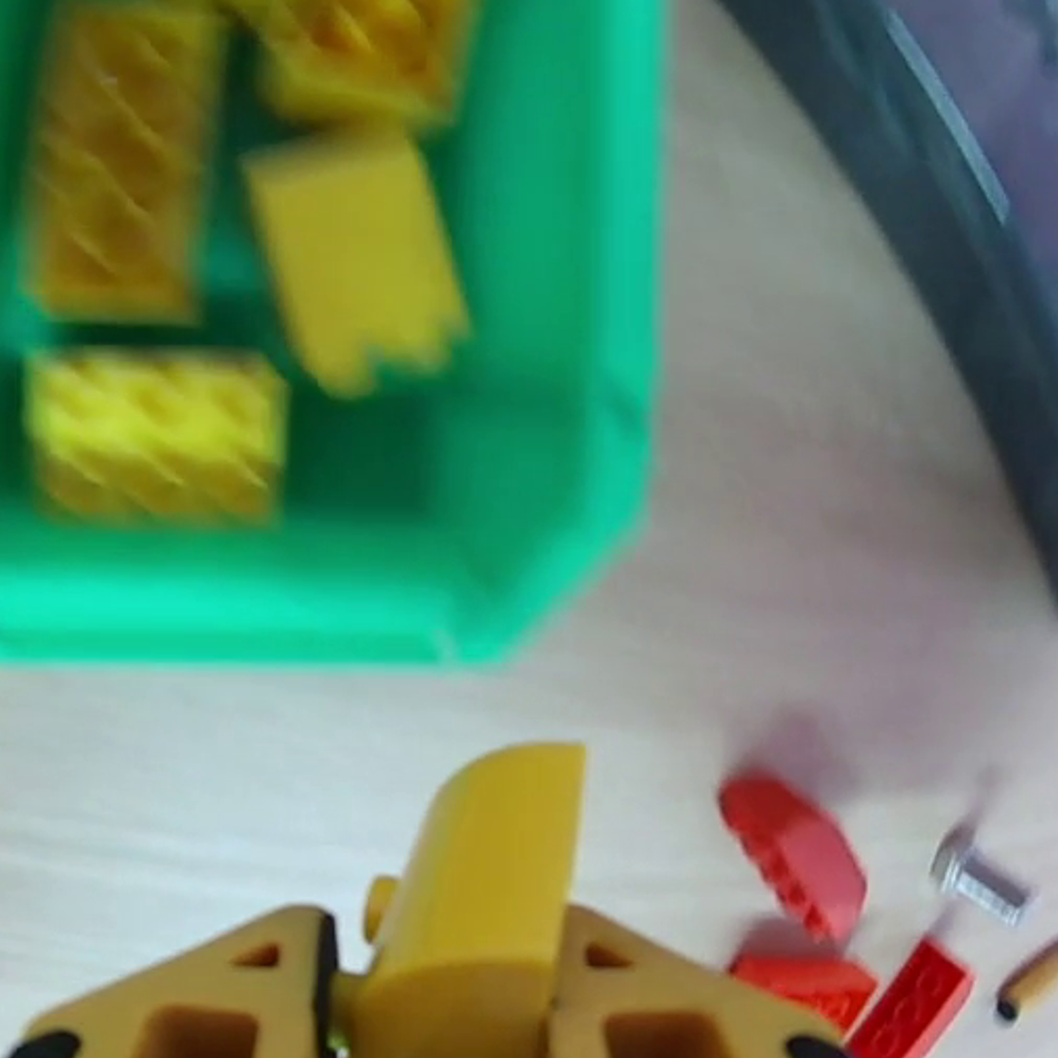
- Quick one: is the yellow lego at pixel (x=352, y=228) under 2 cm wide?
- no
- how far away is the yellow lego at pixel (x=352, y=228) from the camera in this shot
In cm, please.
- It's roughly 15.5 cm from the lens.
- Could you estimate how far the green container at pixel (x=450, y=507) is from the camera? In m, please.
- Somewhere near 0.187 m.
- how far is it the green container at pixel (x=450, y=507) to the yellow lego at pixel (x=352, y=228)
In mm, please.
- Approximately 63 mm.
